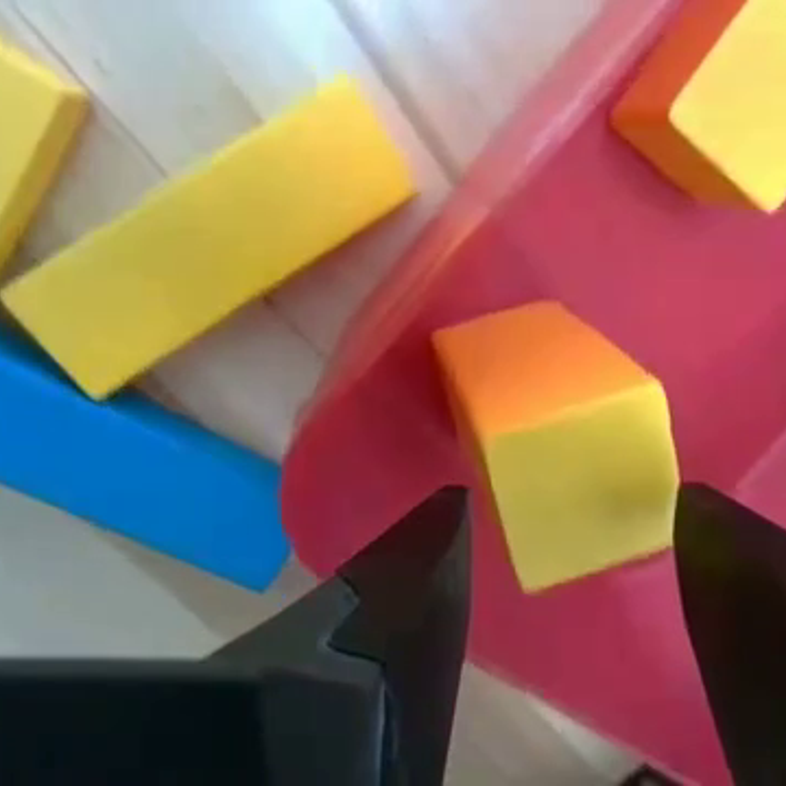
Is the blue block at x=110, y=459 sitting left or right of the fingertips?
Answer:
Left.
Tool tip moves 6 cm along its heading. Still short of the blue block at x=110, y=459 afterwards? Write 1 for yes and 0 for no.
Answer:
0
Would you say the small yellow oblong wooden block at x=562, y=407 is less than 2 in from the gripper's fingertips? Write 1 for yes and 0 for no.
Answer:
1
